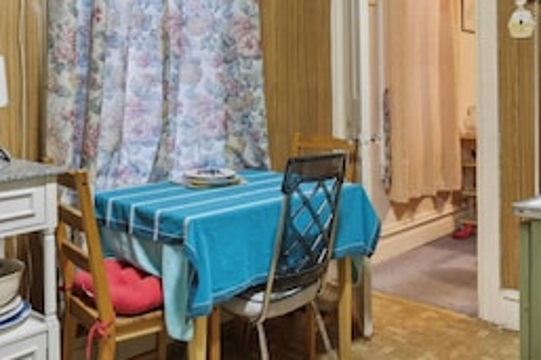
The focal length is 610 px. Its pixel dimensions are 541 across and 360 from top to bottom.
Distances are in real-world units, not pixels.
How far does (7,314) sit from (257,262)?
806mm

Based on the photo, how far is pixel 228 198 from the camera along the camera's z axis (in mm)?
2292

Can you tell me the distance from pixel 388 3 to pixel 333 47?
931mm

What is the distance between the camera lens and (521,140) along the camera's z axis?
2.96 m

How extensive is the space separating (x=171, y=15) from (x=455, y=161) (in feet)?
9.68

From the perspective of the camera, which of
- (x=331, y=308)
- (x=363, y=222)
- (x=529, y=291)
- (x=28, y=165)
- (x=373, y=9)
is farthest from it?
(x=373, y=9)

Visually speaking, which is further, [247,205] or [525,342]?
[247,205]

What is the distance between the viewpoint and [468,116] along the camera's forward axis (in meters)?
4.98

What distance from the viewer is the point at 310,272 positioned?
2324 millimetres

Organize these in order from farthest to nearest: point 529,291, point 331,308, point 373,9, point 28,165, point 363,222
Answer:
point 373,9 > point 331,308 > point 363,222 > point 28,165 > point 529,291

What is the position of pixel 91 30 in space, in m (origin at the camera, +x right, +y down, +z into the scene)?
(-0.70, -0.59, 2.29)

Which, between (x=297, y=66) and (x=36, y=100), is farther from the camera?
(x=297, y=66)

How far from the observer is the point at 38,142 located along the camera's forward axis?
91.0 inches

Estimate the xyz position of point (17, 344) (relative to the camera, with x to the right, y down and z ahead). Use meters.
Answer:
(-0.74, 0.47, 1.87)

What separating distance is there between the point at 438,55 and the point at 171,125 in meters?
2.63

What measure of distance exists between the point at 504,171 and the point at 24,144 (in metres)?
2.20

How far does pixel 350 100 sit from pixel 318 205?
2.54ft

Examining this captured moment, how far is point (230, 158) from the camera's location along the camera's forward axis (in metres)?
2.96

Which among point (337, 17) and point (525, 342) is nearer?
point (525, 342)

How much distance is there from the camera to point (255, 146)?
9.91ft

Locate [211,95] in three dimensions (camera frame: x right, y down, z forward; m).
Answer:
(-0.28, -0.40, 2.81)

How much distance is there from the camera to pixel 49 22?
220 cm

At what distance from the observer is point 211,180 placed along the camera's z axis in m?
2.50
